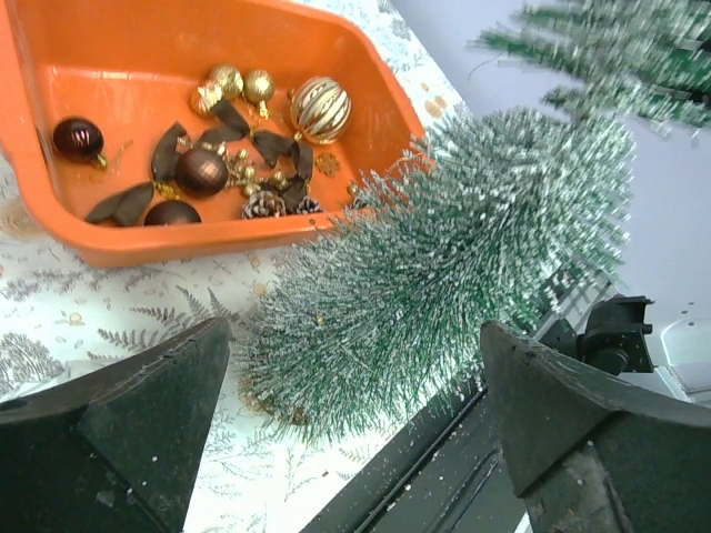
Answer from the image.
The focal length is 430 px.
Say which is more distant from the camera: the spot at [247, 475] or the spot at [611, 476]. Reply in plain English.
I think the spot at [247, 475].
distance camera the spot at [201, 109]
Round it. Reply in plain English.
The spot at [201, 109] sits about 0.46 meters away.
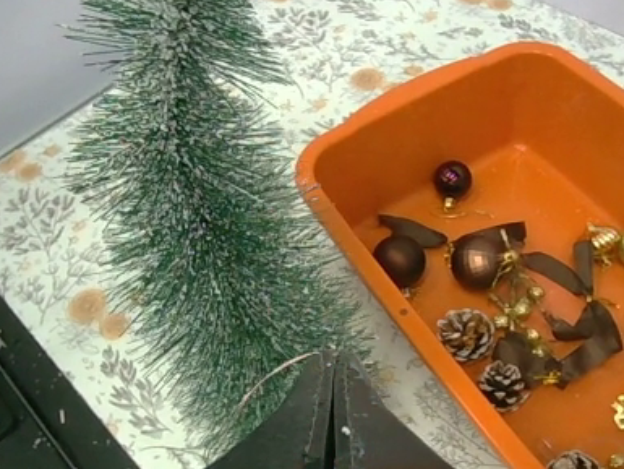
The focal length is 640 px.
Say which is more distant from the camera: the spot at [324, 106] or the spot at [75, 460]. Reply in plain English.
I think the spot at [324, 106].
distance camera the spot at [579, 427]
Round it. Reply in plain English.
The spot at [579, 427] sits about 0.46 meters away.
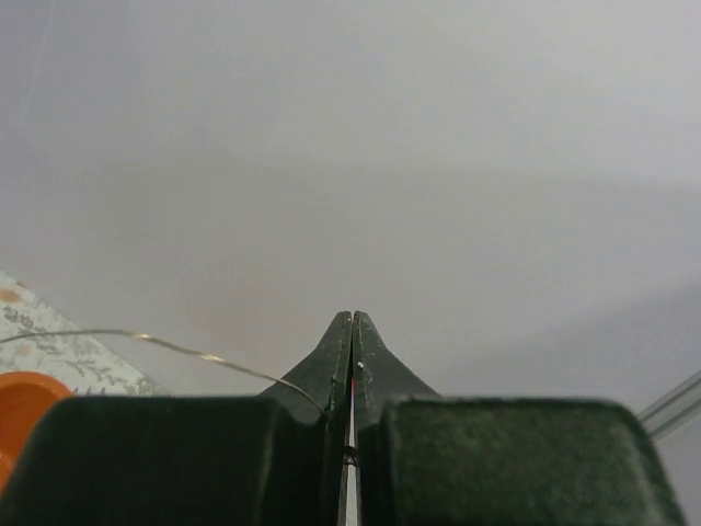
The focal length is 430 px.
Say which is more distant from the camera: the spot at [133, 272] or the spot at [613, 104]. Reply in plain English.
I think the spot at [133, 272].
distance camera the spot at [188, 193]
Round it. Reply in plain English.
The spot at [188, 193] sits about 0.60 meters away.
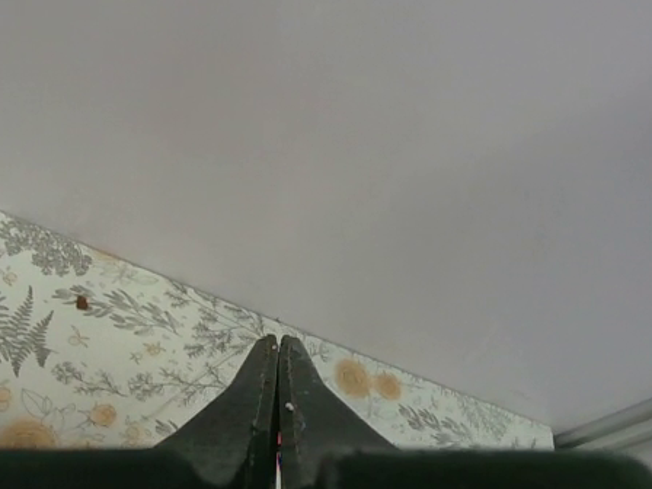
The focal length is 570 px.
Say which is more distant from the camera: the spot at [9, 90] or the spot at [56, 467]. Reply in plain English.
I think the spot at [9, 90].
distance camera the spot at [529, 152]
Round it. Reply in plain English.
The spot at [529, 152] sits about 0.38 meters away.
